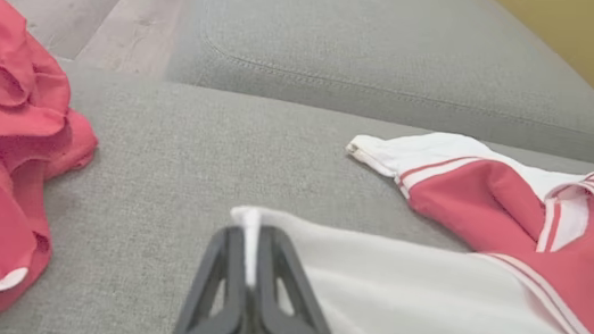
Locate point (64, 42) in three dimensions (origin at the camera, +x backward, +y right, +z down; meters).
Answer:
(-1.283, -0.550, -0.295)

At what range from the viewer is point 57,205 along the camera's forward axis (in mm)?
260

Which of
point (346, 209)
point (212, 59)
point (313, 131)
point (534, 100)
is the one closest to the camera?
point (346, 209)

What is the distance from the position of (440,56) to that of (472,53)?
5.5 centimetres

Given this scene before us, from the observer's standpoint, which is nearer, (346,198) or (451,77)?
(346,198)

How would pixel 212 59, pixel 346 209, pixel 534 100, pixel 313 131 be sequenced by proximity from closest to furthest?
1. pixel 346 209
2. pixel 313 131
3. pixel 212 59
4. pixel 534 100

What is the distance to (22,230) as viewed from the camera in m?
0.205

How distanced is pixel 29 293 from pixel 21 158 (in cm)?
6.4

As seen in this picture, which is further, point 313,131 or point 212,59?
point 212,59

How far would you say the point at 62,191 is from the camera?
27.0 centimetres

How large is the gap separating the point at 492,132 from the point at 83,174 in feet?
1.603

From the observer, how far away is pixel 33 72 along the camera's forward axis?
315 millimetres

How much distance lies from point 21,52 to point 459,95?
48.2 cm

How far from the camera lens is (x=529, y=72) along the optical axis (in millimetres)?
719

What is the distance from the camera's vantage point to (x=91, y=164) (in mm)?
295

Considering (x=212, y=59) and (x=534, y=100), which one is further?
(x=534, y=100)

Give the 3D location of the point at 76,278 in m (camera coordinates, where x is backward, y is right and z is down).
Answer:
(-0.225, -0.093, 0.047)

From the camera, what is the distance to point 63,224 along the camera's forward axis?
0.821 ft

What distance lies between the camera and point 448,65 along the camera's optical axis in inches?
26.50

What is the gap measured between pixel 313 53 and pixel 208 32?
12.4 centimetres

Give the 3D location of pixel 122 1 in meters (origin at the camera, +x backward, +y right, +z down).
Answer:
(-1.619, -0.515, -0.487)

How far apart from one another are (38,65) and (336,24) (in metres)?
0.426

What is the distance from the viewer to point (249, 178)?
1.042ft
